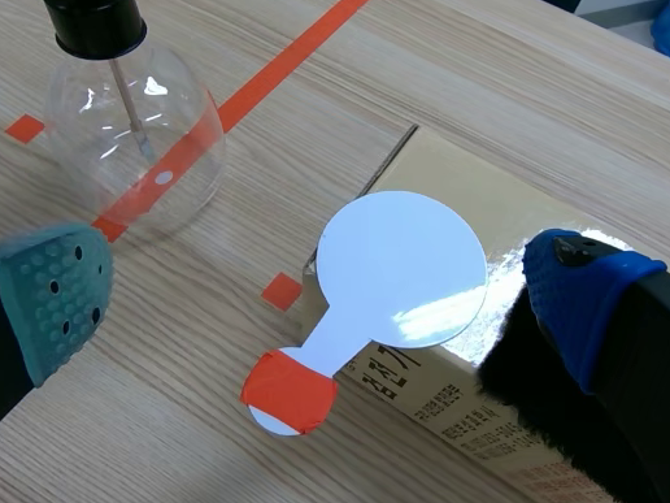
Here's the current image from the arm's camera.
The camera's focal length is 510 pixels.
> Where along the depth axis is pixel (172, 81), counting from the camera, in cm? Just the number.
26.8
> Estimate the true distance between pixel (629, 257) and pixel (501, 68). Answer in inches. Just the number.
15.3
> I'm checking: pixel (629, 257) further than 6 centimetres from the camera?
yes
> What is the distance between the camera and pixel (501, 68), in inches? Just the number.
16.9
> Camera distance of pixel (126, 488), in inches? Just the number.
10.4
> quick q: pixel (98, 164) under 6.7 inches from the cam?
no
